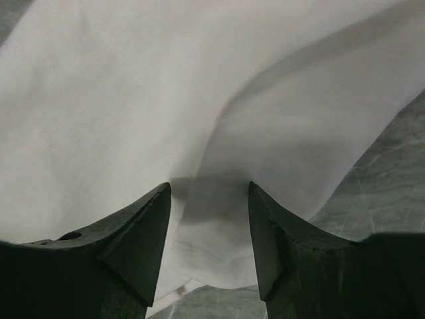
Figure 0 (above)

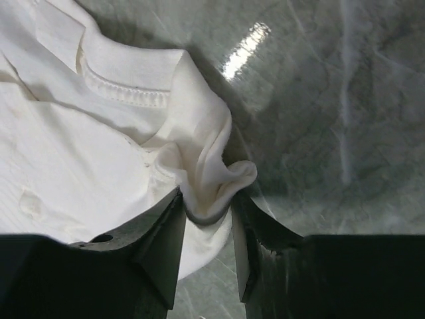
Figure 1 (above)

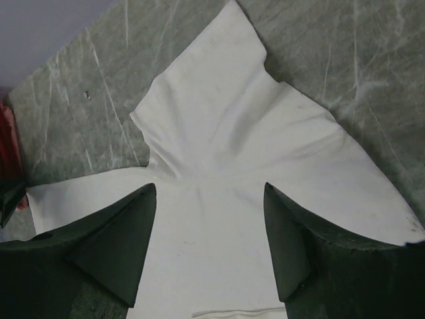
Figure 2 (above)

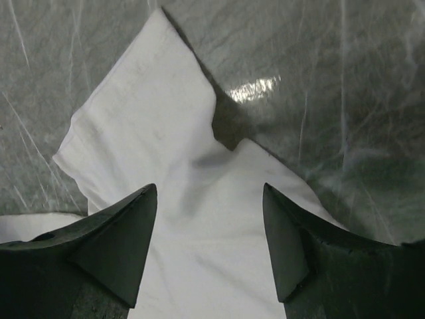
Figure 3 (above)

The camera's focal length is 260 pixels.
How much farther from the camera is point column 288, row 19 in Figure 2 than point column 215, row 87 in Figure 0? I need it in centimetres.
8.3 centimetres

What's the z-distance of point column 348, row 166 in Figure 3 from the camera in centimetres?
14.6 centimetres

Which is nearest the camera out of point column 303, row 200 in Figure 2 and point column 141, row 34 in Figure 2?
point column 303, row 200 in Figure 2

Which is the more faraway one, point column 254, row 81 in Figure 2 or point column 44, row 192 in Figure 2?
point column 44, row 192 in Figure 2

